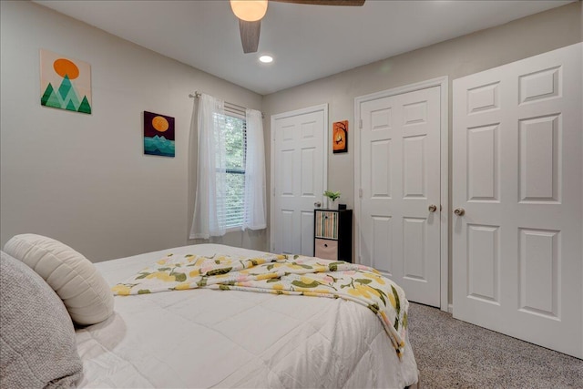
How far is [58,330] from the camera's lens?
0.68 metres

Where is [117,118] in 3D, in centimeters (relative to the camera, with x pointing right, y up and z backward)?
(-165, 72, -252)

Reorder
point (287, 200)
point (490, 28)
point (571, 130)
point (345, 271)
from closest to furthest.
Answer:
point (345, 271) < point (571, 130) < point (490, 28) < point (287, 200)

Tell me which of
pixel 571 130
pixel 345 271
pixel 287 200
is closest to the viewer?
pixel 345 271

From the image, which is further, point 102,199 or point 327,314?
point 102,199

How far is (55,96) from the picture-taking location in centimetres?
214

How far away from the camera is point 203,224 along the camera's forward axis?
3139 mm

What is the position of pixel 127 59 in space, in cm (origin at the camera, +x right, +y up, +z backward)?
(-159, 131, -257)

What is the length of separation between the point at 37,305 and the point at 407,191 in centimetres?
283

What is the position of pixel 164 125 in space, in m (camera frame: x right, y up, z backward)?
(-1.37, 0.75, -2.86)

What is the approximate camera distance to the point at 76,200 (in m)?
2.26

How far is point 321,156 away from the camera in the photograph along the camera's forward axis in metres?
3.44

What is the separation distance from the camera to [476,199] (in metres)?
2.30

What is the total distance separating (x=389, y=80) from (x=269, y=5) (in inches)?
60.3

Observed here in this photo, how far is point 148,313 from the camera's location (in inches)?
41.4

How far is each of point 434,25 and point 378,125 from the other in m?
1.00

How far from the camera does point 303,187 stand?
3605 millimetres

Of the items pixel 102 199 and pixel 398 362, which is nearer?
pixel 398 362

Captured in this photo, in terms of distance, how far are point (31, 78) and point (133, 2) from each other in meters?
0.98

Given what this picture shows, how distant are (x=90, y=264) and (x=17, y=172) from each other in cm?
170

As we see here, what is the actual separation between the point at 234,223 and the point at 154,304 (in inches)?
97.2

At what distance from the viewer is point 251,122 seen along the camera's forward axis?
3764mm

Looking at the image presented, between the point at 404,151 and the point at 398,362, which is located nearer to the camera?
the point at 398,362
